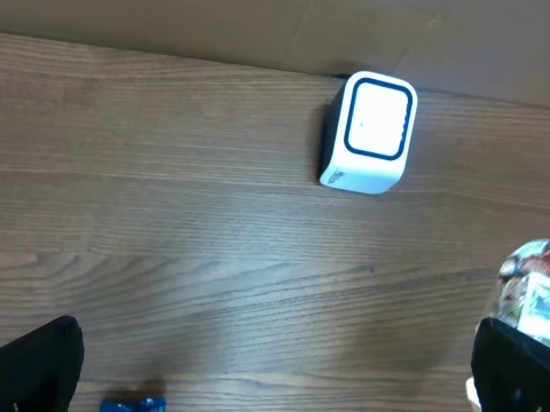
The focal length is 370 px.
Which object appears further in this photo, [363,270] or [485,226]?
[485,226]

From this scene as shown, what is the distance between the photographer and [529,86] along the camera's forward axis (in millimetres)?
536

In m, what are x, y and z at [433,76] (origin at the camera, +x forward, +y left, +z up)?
(0.513, -0.220, 0.180)

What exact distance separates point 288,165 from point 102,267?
0.242 m

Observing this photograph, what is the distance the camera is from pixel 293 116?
48.5 centimetres

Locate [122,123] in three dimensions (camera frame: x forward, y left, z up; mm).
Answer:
(434, 179, 97)

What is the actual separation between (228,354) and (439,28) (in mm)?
439

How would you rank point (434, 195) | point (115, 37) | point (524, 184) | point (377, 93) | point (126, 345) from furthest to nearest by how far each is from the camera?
point (524, 184)
point (434, 195)
point (115, 37)
point (377, 93)
point (126, 345)

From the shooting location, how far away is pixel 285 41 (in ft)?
1.482

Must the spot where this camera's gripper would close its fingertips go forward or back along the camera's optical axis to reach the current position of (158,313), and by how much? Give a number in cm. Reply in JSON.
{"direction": "forward", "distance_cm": 29.7}

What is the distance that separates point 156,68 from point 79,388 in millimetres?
367

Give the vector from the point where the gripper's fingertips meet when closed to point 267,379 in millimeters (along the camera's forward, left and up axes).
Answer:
(304, 7, -153)

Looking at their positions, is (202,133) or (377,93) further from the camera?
(202,133)

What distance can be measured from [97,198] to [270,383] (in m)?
0.277

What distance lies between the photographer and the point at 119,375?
370 mm

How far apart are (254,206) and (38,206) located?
234 mm

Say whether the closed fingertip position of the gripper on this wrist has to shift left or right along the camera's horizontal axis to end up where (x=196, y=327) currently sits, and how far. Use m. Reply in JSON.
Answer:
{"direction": "left", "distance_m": 0.083}

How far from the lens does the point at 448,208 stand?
1.643 feet

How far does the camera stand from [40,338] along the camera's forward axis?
0.079 m

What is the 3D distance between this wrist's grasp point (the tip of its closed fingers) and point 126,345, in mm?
339

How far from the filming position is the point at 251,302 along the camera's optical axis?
0.416 m

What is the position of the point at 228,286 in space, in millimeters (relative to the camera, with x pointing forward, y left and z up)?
(415, 52, -90)

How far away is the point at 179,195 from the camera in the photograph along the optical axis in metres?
0.428

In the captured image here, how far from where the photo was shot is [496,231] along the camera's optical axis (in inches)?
20.03

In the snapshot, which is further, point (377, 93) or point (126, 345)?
point (377, 93)

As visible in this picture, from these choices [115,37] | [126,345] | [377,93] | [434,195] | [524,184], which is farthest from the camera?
[524,184]

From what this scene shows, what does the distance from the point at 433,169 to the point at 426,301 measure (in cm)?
17.8
